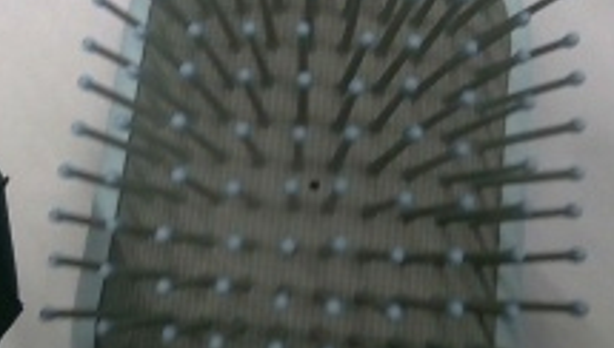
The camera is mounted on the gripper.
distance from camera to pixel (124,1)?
0.122 m
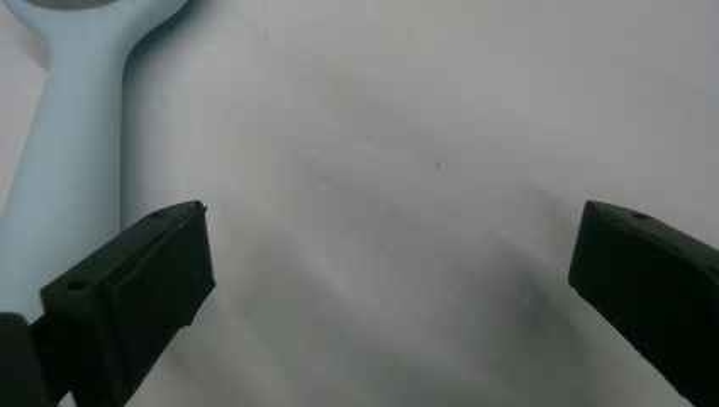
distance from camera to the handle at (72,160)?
0.099 m
